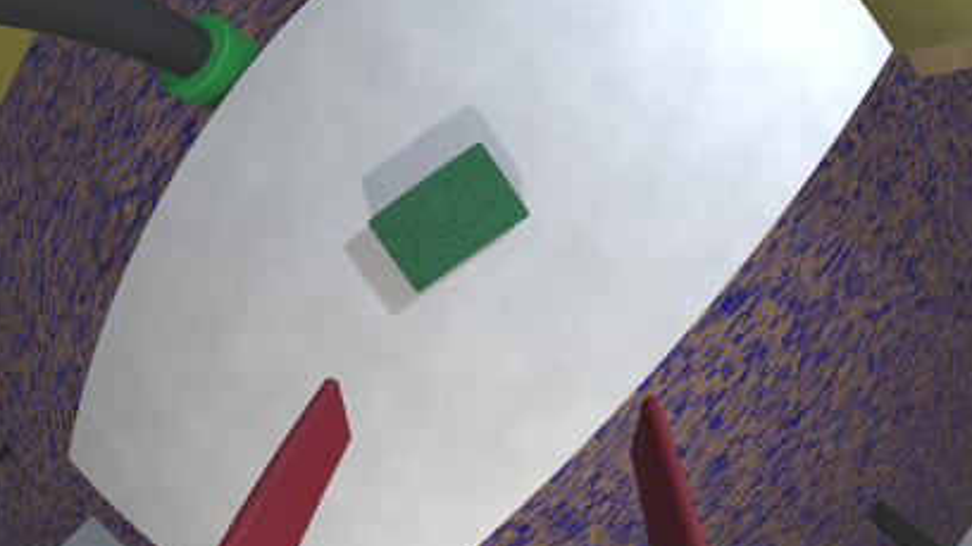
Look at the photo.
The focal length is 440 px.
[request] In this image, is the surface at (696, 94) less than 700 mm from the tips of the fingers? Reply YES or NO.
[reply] YES
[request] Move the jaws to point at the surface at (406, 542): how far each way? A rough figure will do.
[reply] Jog 136 mm to the left and 352 mm down.
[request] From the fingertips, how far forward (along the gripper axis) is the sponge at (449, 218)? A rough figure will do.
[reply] Looks like 269 mm.
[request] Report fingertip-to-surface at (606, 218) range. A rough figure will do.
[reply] 322 mm away.
